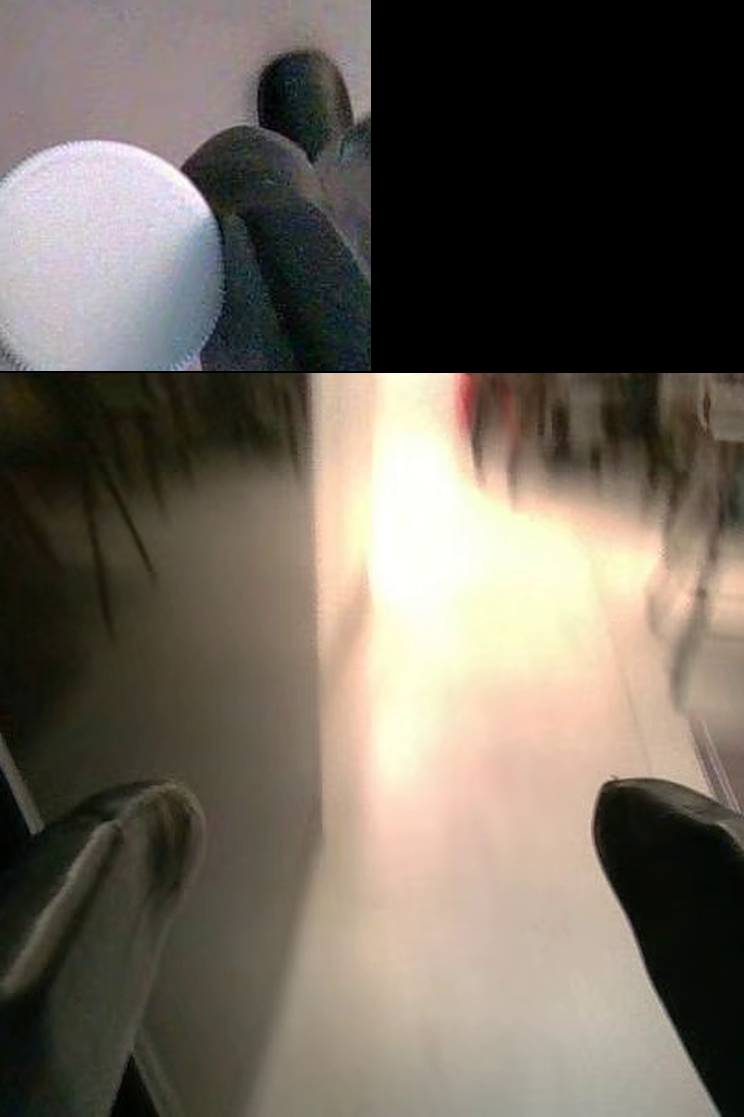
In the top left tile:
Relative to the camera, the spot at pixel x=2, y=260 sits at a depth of 79 mm.
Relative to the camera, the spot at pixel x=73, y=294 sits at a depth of 79 mm.
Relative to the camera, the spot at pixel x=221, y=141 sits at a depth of 101 mm.
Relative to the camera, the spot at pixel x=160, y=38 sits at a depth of 619 mm.
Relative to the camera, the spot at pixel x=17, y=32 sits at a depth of 619 mm.
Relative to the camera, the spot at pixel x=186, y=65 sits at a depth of 624 mm.
